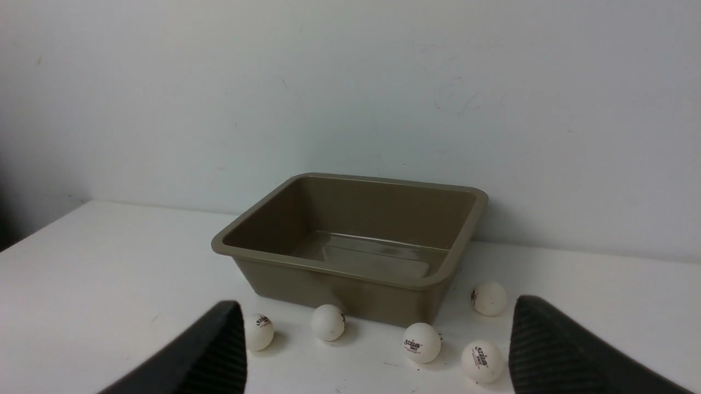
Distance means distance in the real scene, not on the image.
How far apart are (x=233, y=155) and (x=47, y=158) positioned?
456 mm

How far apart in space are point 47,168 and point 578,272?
1005 mm

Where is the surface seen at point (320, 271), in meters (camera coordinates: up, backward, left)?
(-0.072, -0.543, 0.045)

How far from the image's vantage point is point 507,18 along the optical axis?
57.8 centimetres

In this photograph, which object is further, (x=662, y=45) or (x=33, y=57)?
(x=33, y=57)

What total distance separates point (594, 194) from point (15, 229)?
1237 millimetres

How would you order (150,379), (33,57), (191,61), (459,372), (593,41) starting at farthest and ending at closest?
1. (33,57)
2. (191,61)
3. (593,41)
4. (459,372)
5. (150,379)

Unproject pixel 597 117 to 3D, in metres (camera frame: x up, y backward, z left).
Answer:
(0.105, -0.592, -0.280)

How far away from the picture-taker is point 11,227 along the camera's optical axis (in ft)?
3.851

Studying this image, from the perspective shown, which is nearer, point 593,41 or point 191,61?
point 593,41

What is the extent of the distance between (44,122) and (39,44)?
6.35 inches

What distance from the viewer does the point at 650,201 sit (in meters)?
0.616

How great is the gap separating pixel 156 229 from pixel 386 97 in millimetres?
472

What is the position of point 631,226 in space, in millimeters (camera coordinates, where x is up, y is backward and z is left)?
(-27, -640, -347)

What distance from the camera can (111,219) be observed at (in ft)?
3.020

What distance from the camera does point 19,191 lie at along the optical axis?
1091mm

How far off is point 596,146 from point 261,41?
1.530 feet

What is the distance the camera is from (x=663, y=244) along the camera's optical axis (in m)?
0.637

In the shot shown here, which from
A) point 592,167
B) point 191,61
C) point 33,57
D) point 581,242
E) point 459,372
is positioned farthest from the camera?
point 33,57

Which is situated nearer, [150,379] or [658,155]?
[150,379]

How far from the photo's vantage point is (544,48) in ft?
1.898

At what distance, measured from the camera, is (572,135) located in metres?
0.611

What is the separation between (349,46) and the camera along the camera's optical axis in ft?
2.168
